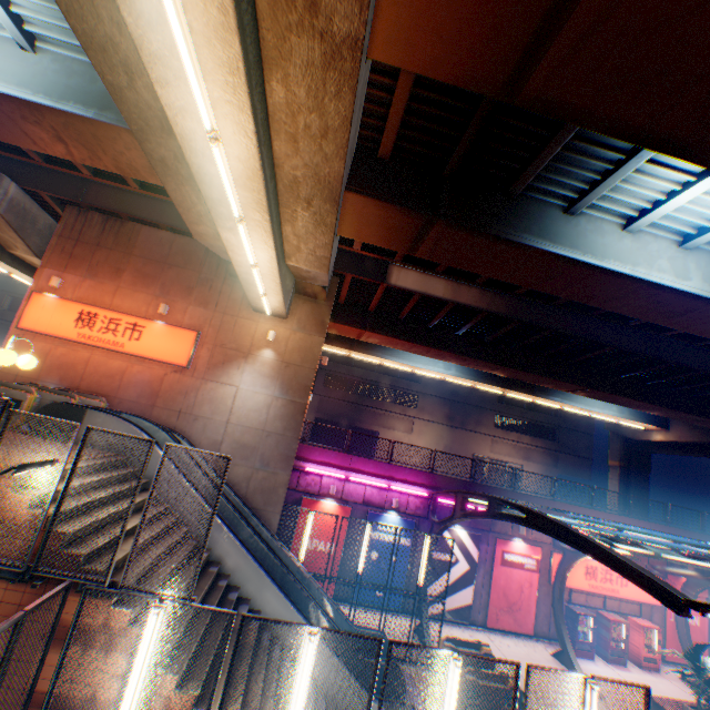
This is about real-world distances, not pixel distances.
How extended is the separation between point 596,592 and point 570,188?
21782 millimetres

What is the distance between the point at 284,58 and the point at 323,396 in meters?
36.4

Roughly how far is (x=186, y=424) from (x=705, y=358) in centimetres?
2567

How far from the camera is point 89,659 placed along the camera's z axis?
5.78 m

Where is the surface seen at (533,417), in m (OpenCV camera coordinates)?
(21.66, 7.63, 43.19)

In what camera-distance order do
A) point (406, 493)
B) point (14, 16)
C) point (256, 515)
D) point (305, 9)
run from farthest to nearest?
point (406, 493), point (256, 515), point (14, 16), point (305, 9)

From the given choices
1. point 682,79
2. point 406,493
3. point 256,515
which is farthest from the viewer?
point 406,493

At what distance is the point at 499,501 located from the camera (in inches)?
492

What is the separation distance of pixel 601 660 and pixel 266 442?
20.4 m

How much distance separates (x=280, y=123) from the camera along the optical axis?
20.4 feet

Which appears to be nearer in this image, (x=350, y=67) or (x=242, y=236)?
(x=350, y=67)

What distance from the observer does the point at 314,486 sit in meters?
18.7

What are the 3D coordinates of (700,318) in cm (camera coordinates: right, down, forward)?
(1066, -111, 1095)

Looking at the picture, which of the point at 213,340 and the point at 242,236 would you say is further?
the point at 213,340

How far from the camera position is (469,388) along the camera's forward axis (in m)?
42.8

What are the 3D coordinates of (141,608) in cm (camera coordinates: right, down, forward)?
(-383, 455, 638)

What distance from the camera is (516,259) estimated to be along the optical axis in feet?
32.9

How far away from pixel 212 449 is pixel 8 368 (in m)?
8.53

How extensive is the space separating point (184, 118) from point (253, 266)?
5.14 metres

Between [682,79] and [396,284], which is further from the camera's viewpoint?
[396,284]

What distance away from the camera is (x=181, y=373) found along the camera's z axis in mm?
14828

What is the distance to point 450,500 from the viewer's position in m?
18.5

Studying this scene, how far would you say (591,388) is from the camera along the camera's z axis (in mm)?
21203
